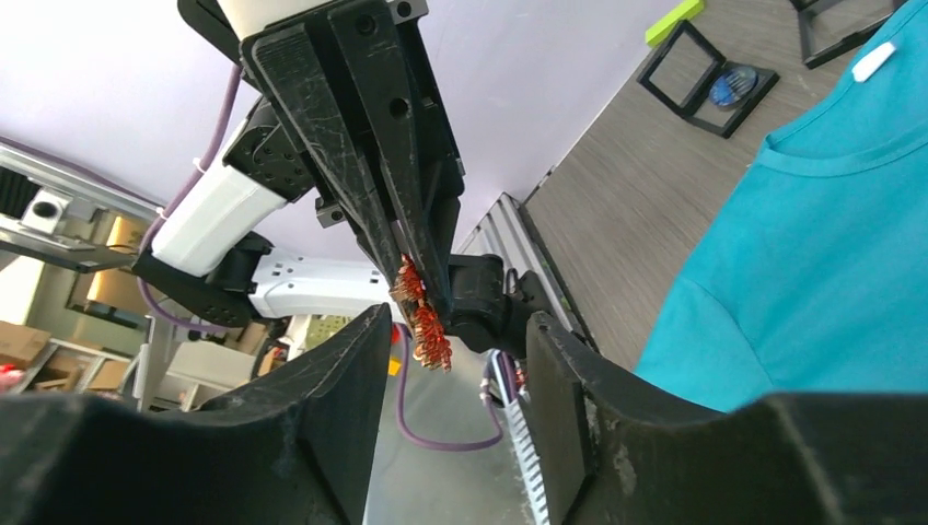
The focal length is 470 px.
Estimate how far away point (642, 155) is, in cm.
54.7
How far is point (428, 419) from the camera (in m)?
0.701
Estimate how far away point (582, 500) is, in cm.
7.7
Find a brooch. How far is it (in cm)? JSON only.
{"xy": [425, 317], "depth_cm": 17.3}
